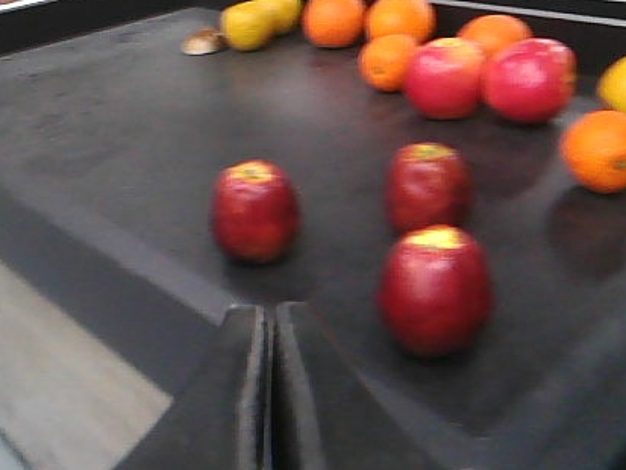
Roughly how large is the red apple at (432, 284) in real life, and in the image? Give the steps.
True size ≈ 8.0 cm
Edge pixels: (421, 230), (448, 354)
Apparent size = √((448 - 421)² + (354 - 230)²) = 127 px
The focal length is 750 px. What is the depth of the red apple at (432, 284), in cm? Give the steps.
Depth = focal length · true size / apparent size = 750 · 8.0 / 127 = 47.2 cm
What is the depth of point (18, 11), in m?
1.317
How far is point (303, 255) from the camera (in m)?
0.635
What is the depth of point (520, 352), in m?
0.501
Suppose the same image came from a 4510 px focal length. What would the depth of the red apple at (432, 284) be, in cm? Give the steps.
Depth = focal length · true size / apparent size = 4510 · 8.0 / 127 = 284.1 cm
